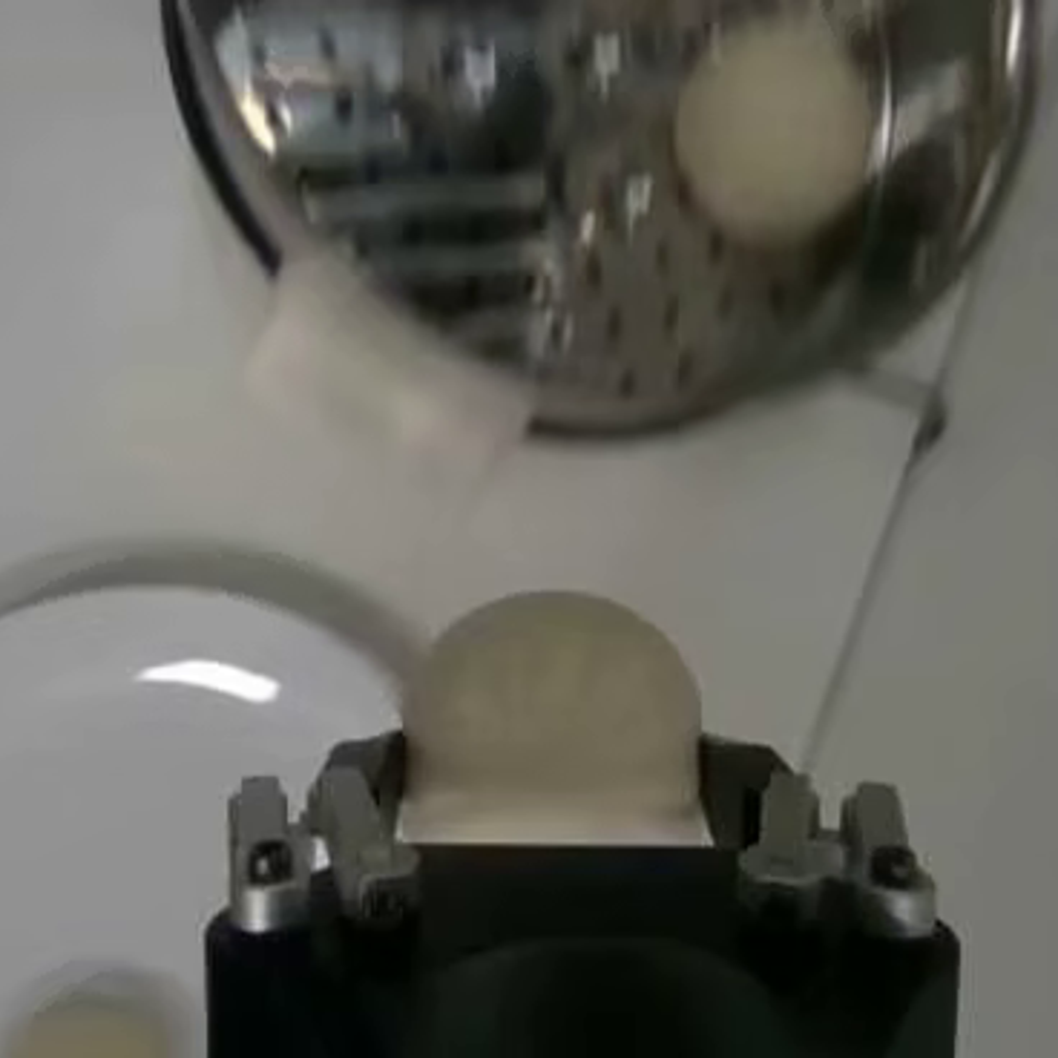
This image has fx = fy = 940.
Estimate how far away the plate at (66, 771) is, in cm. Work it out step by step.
Real size ≈ 18.1 cm
Opposite edges: (66, 599), (66, 984)
Size in the image = 984 - 599 = 385 px
Distance from the camera = focal length × real size / size in the image = 940 × 18.1 / 385 = 44.2 cm
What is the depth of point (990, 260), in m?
0.607
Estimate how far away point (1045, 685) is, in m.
0.602
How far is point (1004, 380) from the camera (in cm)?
59.3
